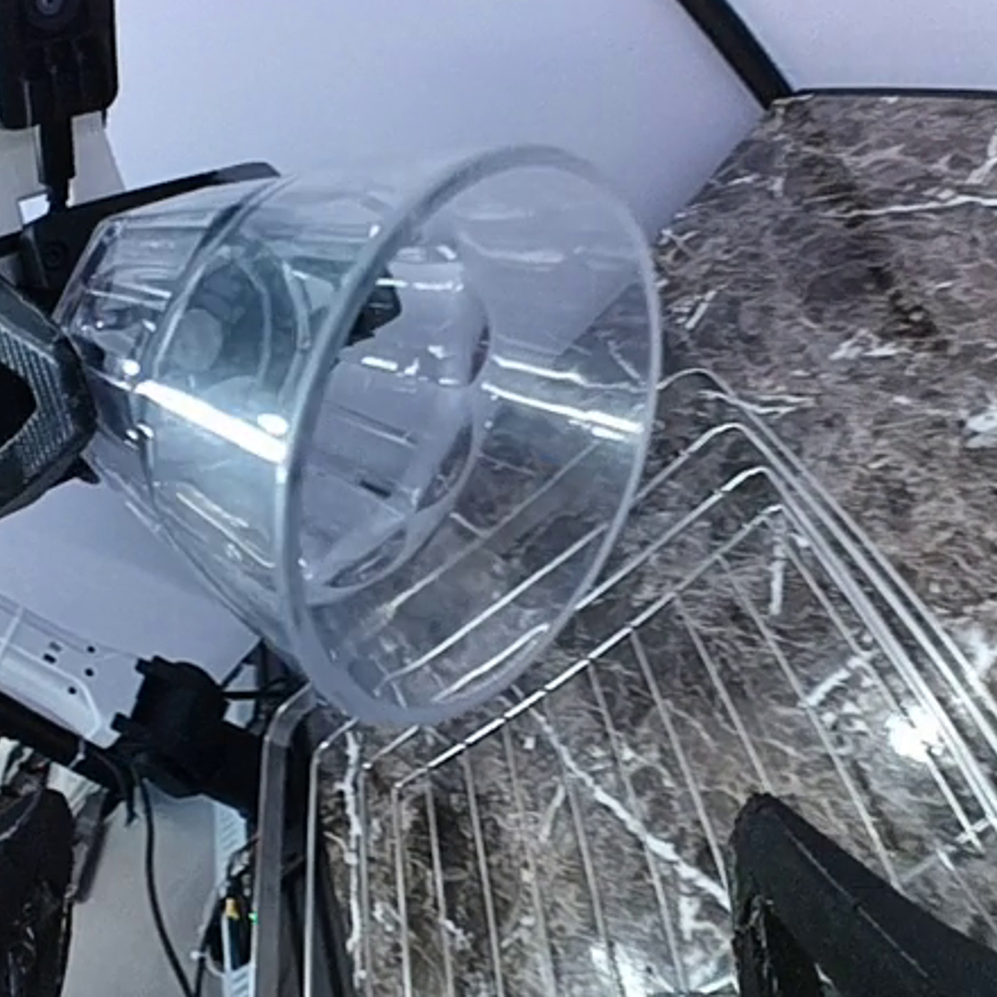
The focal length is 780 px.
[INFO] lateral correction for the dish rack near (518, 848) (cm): right by 6
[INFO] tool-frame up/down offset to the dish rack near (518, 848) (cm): down by 26
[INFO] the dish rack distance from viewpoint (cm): 37
